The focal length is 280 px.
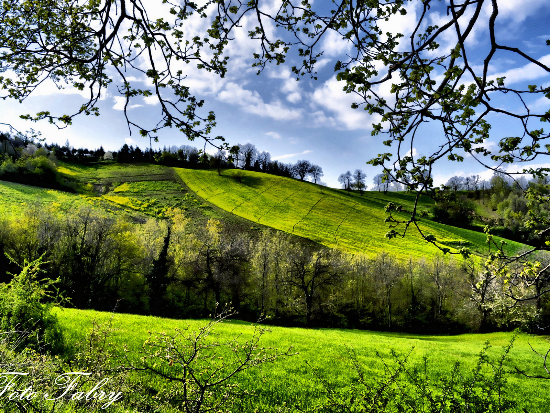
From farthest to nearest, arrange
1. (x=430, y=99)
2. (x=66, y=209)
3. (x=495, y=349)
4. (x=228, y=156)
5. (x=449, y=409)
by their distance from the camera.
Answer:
(x=66, y=209)
(x=495, y=349)
(x=449, y=409)
(x=228, y=156)
(x=430, y=99)

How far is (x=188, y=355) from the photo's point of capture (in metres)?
6.06

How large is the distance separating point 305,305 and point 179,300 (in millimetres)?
17810

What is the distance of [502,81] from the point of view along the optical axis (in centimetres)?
323

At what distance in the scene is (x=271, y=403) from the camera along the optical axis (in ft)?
25.3

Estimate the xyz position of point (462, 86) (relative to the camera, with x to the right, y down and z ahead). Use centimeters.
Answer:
(213, -136, 310)

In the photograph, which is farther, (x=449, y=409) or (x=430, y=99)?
(x=449, y=409)

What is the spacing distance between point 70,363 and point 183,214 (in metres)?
55.0

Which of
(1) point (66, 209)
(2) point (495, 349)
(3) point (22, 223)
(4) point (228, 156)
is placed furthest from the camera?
(1) point (66, 209)

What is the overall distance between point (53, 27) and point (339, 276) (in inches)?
1630

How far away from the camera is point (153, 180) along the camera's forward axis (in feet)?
262

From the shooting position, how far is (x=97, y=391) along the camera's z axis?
5.10 metres

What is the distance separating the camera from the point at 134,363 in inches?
356

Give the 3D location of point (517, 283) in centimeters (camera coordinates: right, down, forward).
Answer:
(368, 116, 412)

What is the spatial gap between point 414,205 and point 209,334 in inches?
499

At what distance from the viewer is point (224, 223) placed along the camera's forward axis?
5865cm

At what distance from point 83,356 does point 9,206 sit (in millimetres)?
53037

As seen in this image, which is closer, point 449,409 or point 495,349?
point 449,409

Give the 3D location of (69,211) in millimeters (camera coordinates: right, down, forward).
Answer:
(-32870, 890, 45801)

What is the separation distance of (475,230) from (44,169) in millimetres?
97672

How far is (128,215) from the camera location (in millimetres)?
57173

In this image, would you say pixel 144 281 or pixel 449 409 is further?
pixel 144 281

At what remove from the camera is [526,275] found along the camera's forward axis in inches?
168
